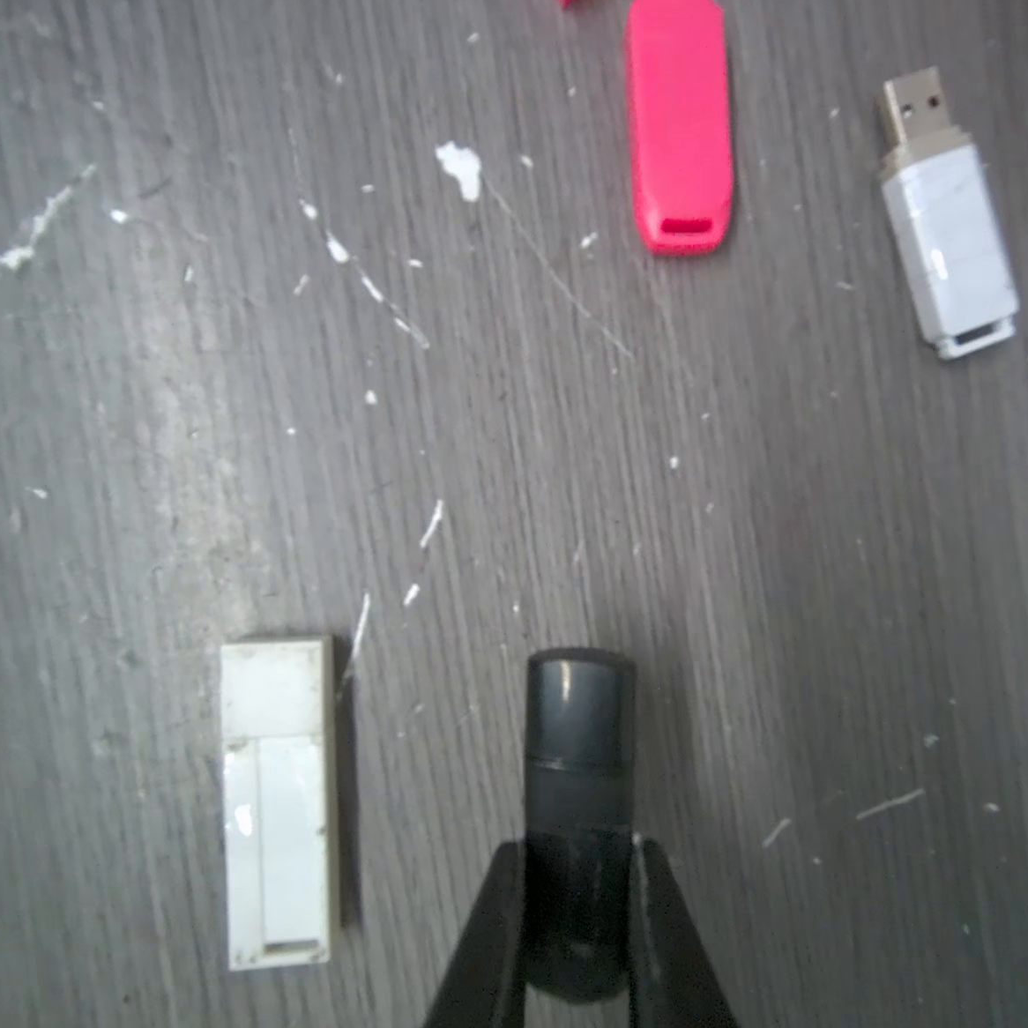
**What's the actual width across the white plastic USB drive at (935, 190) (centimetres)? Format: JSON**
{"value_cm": 2.0}

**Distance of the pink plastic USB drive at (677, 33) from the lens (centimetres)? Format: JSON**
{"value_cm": 11.1}

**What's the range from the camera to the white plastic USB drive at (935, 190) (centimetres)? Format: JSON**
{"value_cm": 12.0}

